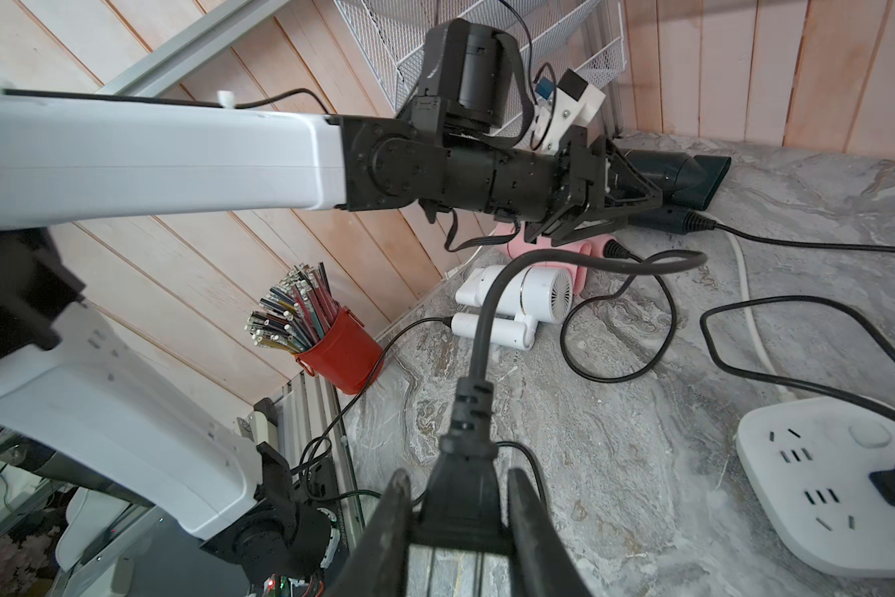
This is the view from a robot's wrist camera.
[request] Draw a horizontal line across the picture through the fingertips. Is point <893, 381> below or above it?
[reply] Point <893, 381> appears above the fingertips in the picture.
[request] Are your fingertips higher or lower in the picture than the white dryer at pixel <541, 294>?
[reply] In the picture, the fingertips appear lower than the white dryer at pixel <541, 294>.
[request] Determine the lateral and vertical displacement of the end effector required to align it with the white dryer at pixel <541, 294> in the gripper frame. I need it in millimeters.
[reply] The in-plane displacement from the gripper axis to the white dryer at pixel <541, 294> amounts to 93 mm right and 91 mm down.
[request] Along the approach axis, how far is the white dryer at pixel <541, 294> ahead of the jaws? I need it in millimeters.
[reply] The white dryer at pixel <541, 294> is 303 mm ahead.
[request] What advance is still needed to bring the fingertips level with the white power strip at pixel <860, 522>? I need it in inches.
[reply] 2.6 in or so.
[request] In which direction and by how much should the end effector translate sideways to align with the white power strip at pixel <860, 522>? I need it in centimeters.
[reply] It's 24.3 cm right.
